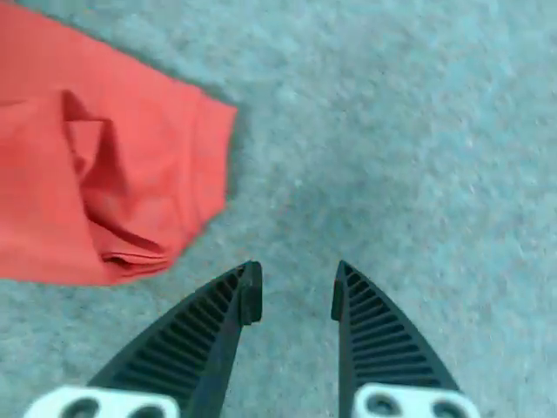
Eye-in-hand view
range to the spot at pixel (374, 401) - 7.3 centimetres
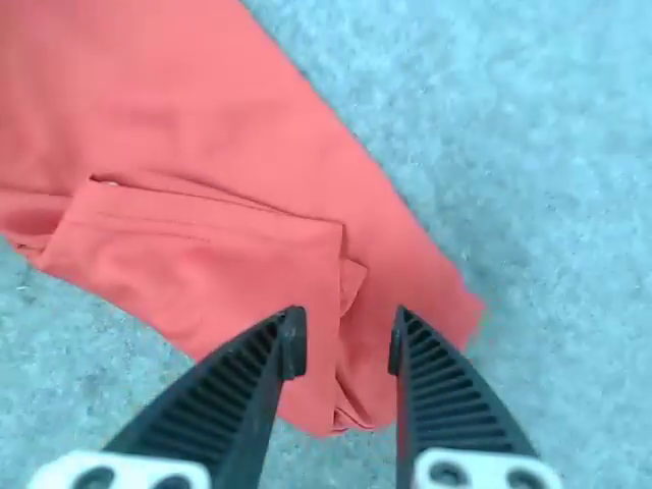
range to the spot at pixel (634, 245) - 27.7 centimetres
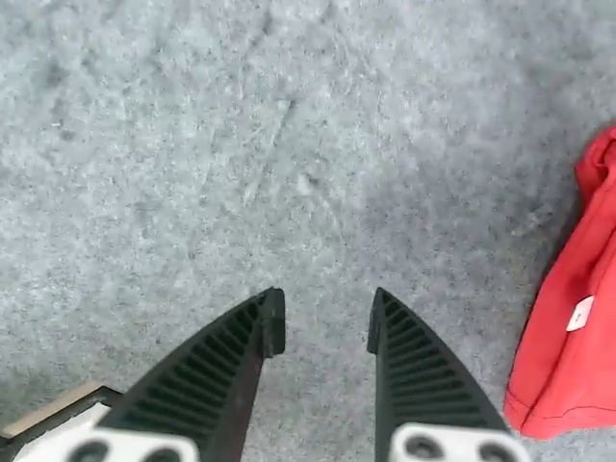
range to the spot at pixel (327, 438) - 24.7 centimetres
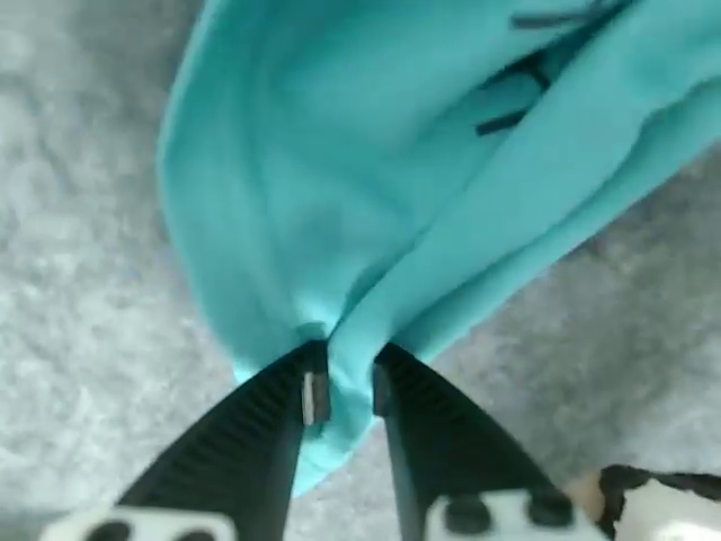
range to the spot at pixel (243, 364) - 11.6 centimetres
